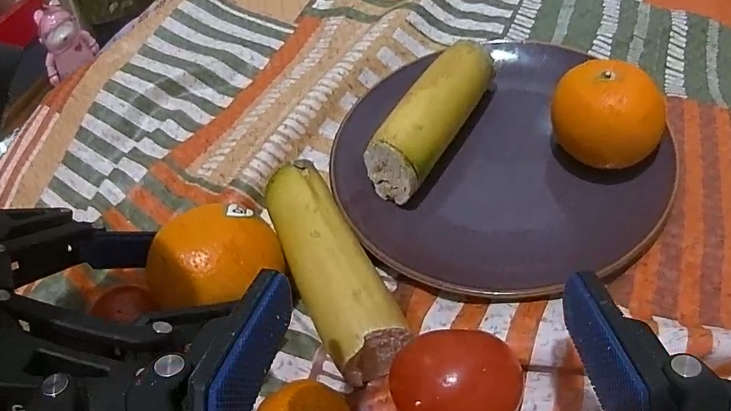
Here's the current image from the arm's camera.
Q: If the arm must stay on the far side of the yellow cut banana-like fruit located at (408, 145) from the orange located at (607, 107), which side of the yellow cut banana-like fruit located at (408, 145) should it be on, left or right?
1) right 2) left
A: 2) left
Q: A vertical line sweeps across the photo from left to right. Which does it reach last, the red tomato-like fruit located at (455, 383) or the orange located at (607, 107)?
1) the red tomato-like fruit 2) the orange
A: 2) the orange
Q: If this photo were flipped upside down, would the red tomato-like fruit located at (455, 383) appear below the yellow cut banana-like fruit located at (408, 145)?
1) no 2) yes
A: 1) no
